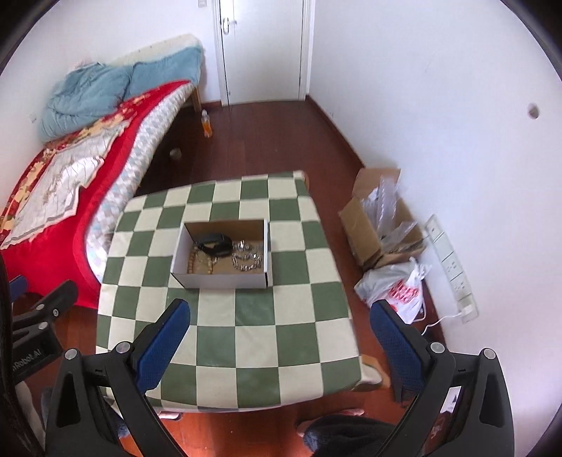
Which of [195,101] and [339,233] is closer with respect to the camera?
[339,233]

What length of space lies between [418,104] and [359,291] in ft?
2.766

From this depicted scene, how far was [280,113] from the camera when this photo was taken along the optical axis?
1.825 meters

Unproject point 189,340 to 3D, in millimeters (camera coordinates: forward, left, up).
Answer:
(350, 170, -192)

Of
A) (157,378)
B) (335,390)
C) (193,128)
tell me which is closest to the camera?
(157,378)

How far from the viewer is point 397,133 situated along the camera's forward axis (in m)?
0.845

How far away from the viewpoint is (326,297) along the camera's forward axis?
40.7 cm

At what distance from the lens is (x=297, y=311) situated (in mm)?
391

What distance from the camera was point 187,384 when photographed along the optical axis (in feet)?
0.987

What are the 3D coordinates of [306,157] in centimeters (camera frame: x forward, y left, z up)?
(139.5, -18.4, 55.1)

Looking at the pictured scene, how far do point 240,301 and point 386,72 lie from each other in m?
1.191

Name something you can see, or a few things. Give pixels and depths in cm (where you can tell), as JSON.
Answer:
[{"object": "white plastic bag", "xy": [397, 292], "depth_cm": 65.7}, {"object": "beaded strand", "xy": [191, 262]}, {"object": "open cardboard carton", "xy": [381, 218], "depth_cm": 91.5}]

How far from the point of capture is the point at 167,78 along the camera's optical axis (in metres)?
1.310

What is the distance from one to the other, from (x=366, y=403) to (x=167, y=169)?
1.754 meters

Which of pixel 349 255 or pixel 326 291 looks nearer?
pixel 326 291

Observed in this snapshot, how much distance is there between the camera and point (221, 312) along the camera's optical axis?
386 mm

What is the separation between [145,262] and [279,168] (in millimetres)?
1062

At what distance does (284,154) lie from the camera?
1.413 meters
